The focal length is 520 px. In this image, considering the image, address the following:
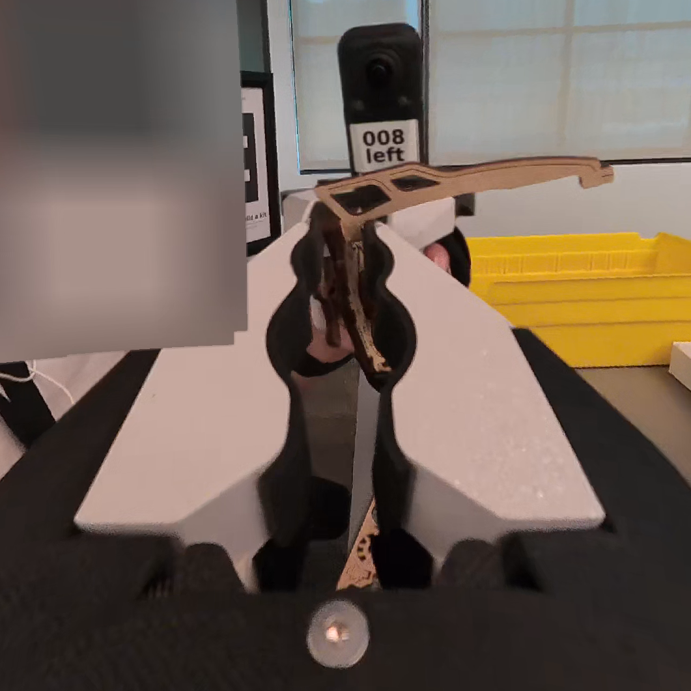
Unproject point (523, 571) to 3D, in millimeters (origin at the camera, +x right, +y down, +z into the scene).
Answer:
(21, 25, 65)

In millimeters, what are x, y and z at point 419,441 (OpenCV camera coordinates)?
(10, 12, 76)

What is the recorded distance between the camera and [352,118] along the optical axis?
0.927ft

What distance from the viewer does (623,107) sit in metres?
2.71

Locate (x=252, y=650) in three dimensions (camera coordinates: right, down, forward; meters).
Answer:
(-0.009, 0.028, 0.054)

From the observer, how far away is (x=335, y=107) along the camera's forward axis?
109.67 inches

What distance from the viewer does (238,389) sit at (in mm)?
84

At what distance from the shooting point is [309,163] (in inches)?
113.12

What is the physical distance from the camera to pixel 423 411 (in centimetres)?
8.0

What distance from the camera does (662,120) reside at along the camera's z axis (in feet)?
8.94

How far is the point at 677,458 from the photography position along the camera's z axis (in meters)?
0.42

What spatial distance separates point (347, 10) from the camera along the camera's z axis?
2.57 m

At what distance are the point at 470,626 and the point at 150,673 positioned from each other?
0.098ft
